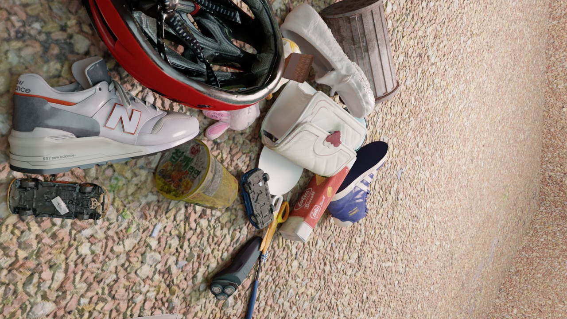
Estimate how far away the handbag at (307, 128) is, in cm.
78.2
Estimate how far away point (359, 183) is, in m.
0.937
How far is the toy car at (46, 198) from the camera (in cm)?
51.1
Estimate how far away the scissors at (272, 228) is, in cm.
81.3
